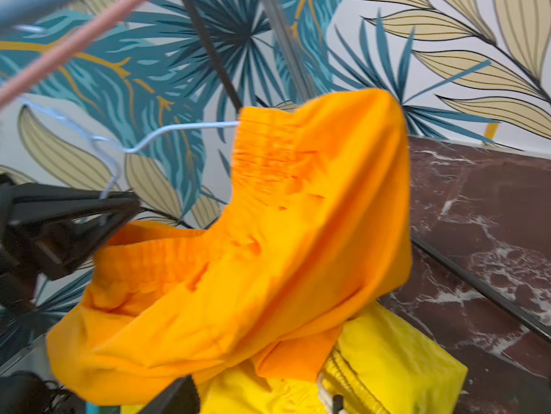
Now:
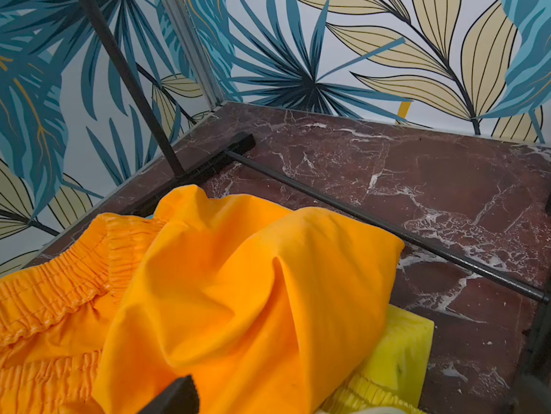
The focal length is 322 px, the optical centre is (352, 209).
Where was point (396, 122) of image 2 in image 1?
[483, 143]
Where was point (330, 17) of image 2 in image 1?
[416, 44]
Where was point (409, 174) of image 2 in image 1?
[486, 202]
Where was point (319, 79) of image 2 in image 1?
[405, 101]
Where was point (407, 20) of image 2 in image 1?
[493, 42]
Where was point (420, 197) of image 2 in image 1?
[494, 228]
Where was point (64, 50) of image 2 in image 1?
[206, 91]
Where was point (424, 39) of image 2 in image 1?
[512, 60]
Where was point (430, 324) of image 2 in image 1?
[463, 369]
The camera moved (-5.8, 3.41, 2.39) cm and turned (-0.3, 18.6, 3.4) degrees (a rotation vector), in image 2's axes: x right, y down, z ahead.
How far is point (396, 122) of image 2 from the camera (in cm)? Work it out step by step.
Match in image 1: (483, 143)
Lens distortion: small, but non-square pixels can throw off triangulation
Estimated depth ≈ 68.5 cm
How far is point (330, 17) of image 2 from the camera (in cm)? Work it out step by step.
Match in image 1: (416, 44)
Lens distortion: small, but non-square pixels can throw off triangulation
Estimated depth ≈ 60.3 cm
